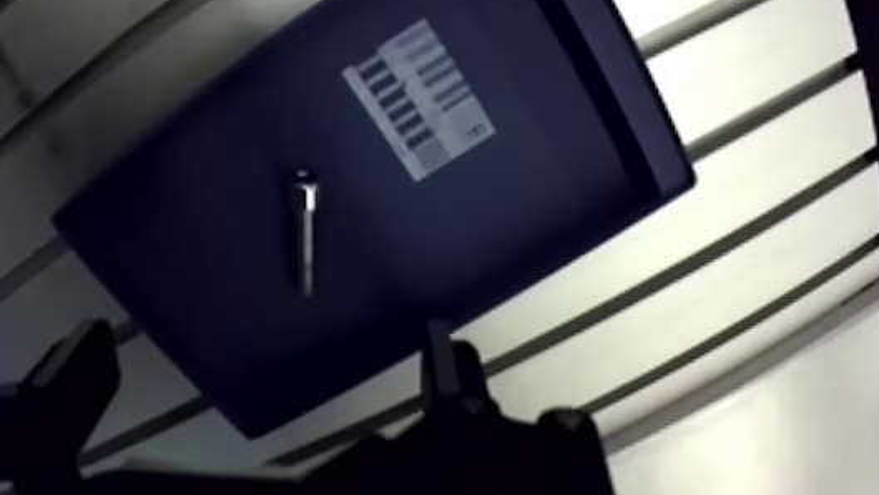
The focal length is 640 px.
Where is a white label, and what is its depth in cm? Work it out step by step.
Pixel: (411, 88)
Edges: (383, 45), (455, 157)
Apparent size = sqrt((455 - 383)^2 + (157 - 45)^2) = 133 px
Physical size: about 4.9 cm
Depth = focal length * physical size / apparent size = 640 * 4.9 / 133 = 23.6 cm
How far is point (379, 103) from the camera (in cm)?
22.6
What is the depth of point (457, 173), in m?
0.24
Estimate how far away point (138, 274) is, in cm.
25.1
